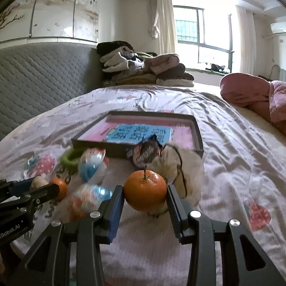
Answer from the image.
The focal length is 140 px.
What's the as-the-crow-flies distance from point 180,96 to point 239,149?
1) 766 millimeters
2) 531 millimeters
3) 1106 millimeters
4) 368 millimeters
2
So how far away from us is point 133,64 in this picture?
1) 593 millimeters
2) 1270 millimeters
2
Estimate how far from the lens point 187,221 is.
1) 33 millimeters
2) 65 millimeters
2
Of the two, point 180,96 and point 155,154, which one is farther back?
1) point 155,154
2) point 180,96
2
